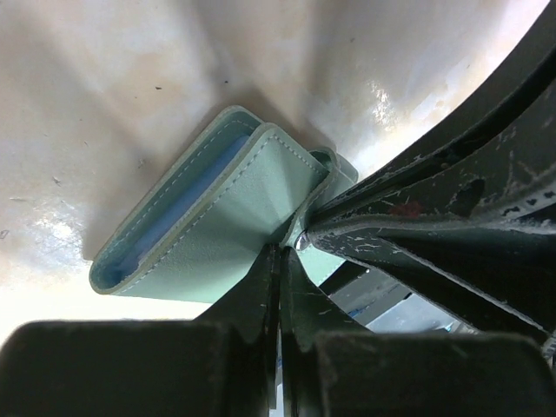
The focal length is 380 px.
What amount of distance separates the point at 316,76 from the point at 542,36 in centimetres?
6.2

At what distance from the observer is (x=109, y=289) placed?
0.378 ft

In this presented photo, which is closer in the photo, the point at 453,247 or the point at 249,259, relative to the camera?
the point at 453,247

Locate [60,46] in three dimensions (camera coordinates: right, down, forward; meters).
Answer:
(-0.044, -0.033, 0.076)

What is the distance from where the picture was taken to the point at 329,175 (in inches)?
5.38

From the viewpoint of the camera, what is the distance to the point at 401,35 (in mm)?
123

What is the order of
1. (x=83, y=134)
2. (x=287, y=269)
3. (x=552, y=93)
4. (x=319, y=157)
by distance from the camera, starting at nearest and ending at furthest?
1. (x=552, y=93)
2. (x=83, y=134)
3. (x=287, y=269)
4. (x=319, y=157)

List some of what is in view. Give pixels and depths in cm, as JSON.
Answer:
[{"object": "green wallet", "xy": [199, 234], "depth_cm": 11.3}]

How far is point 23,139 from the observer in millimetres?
85

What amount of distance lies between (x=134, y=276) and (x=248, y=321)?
1.99 inches

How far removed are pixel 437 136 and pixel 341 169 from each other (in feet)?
0.159

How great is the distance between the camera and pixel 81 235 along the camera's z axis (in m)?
0.114

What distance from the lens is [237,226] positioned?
123 mm

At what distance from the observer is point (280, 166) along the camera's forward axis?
0.381 feet

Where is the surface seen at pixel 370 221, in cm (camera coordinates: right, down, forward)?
(2.6, 0.4, 10.6)

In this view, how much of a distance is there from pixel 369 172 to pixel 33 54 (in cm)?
13.7

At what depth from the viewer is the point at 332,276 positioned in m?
0.253
